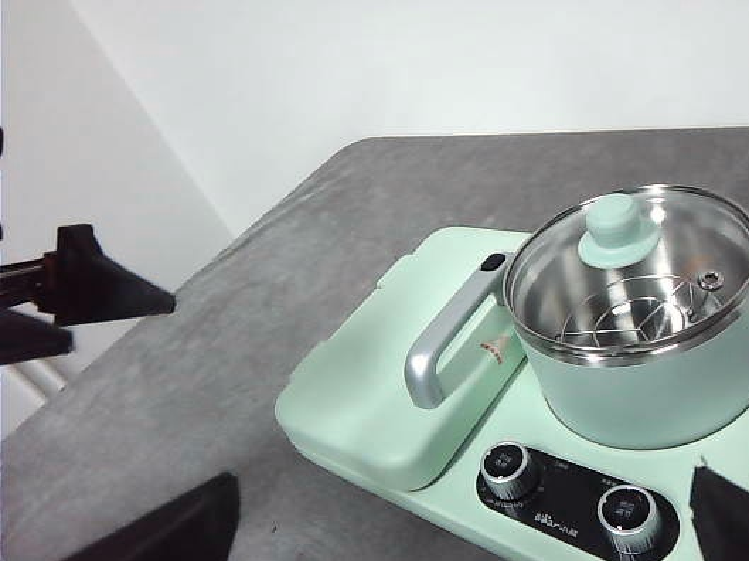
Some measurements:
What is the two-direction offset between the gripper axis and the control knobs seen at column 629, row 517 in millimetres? right by 92 mm, down by 152 mm
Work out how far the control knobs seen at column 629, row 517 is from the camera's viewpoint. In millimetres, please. 359 mm
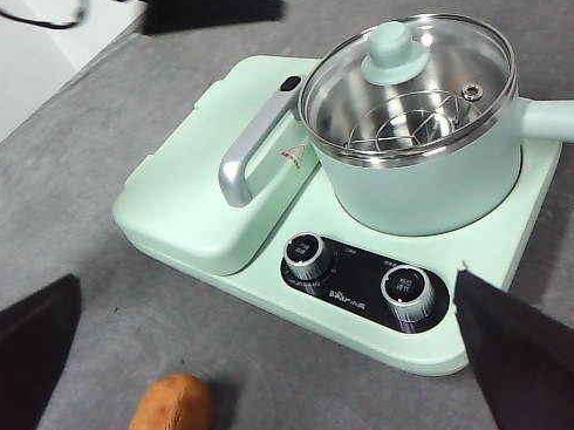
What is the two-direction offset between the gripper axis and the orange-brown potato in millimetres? left by 74 mm, down by 238 mm
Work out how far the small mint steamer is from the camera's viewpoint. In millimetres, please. 359 mm
